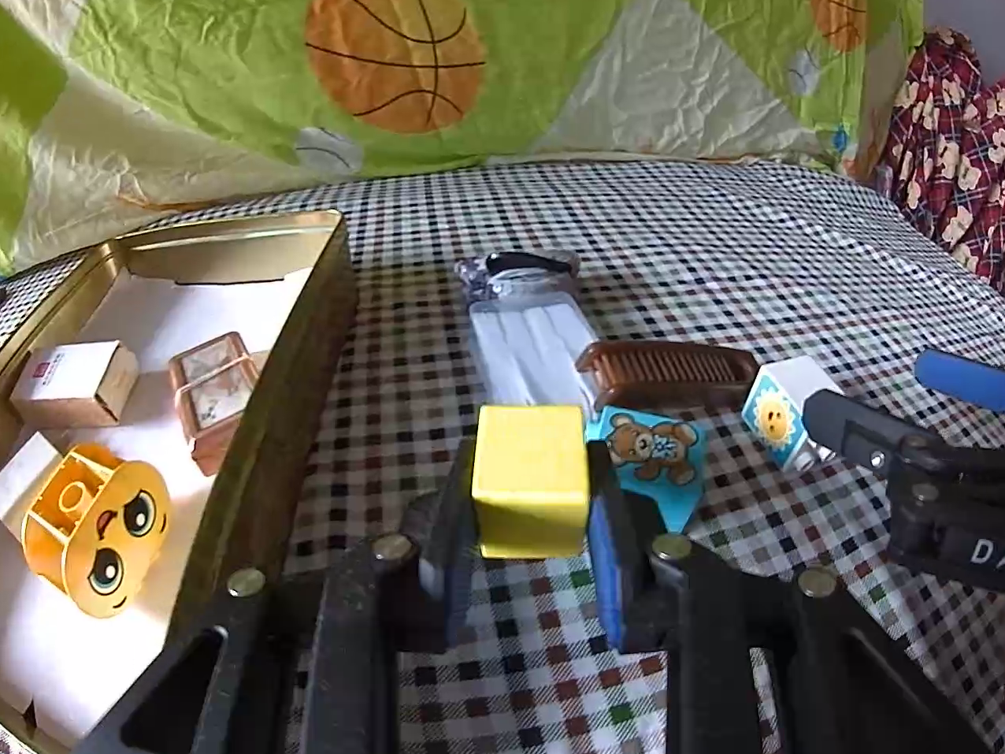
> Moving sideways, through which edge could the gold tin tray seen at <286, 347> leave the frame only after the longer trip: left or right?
right
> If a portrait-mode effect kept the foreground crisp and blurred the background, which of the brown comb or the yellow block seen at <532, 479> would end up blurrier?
the brown comb
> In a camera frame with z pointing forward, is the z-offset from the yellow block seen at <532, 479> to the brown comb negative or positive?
positive
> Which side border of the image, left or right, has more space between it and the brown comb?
left
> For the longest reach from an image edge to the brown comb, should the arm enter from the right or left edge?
left
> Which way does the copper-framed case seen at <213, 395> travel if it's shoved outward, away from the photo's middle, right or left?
left
